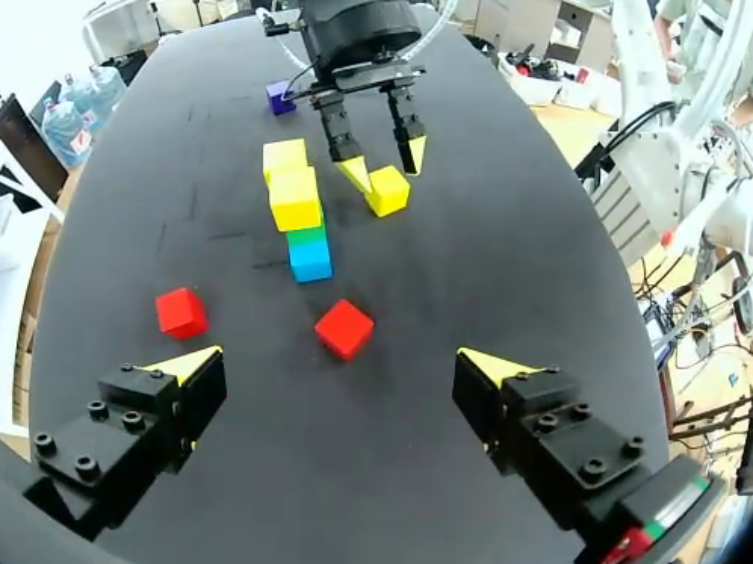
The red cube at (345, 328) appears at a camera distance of 214 mm.
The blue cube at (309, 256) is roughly 30 mm across.
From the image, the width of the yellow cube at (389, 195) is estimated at 40 mm.
